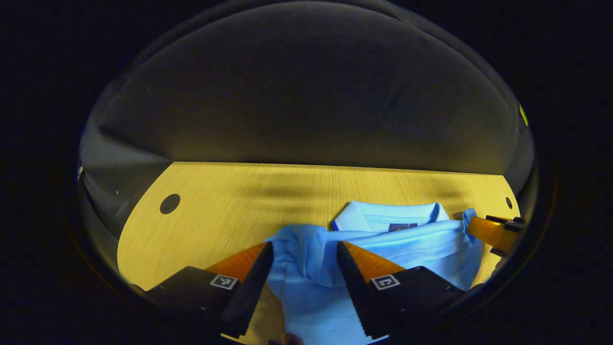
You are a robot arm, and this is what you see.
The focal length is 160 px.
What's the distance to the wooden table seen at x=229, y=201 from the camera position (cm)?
19.8 cm
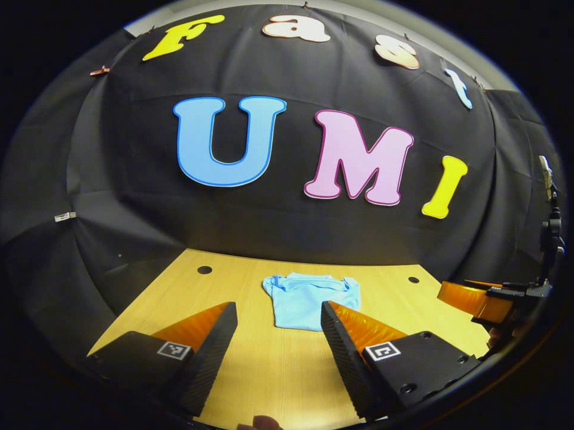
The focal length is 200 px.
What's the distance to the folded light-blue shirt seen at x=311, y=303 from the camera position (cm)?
49.3 cm
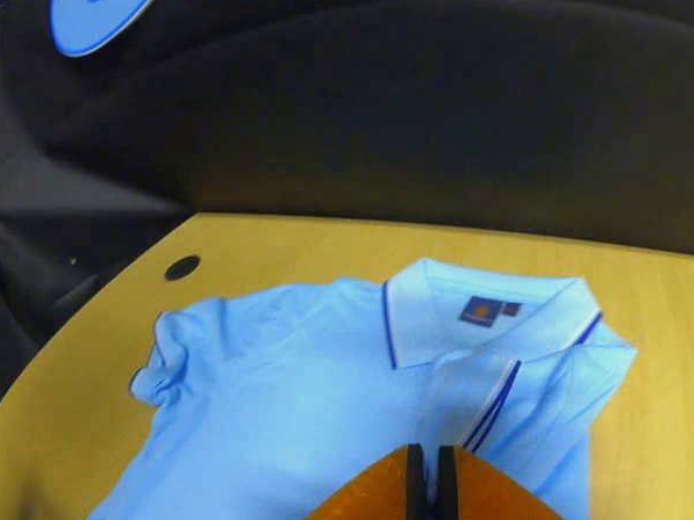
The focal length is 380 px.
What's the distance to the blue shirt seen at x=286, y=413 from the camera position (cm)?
22.9 cm
